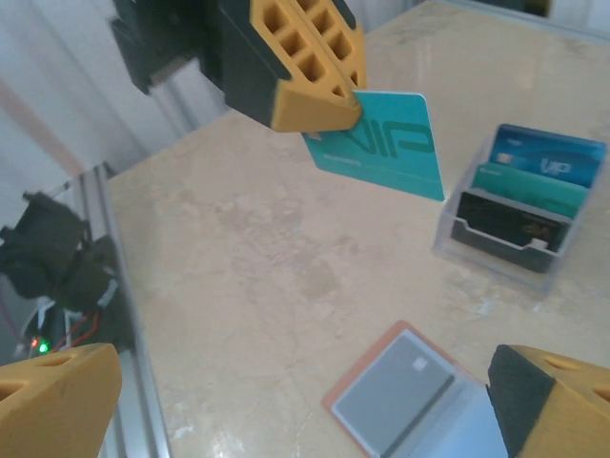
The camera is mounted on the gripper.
Question: How much jaw opening does the credit card near 570,159 require? A rough figure will do. Spell it out.
Answer: four centimetres

Question: Distance of the credit card near 570,159 from the lens? A rough figure will do. Spell it out.
Answer: thirty-three centimetres

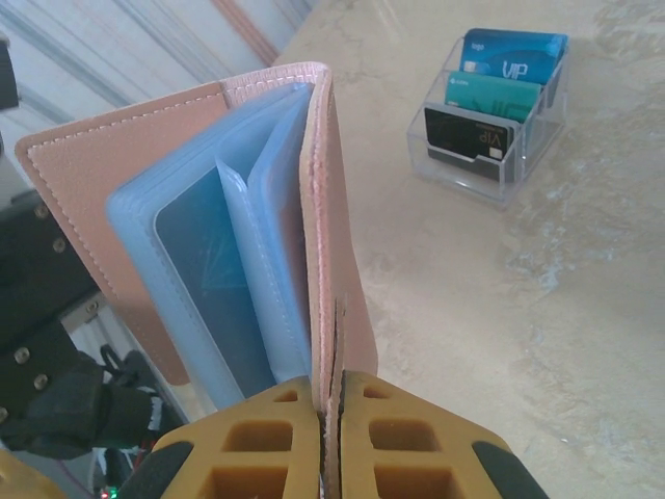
Question: Distance of the credit card near 495,96 from the lens? A rough figure will do. Spell it out.
Answer: thirty-four centimetres

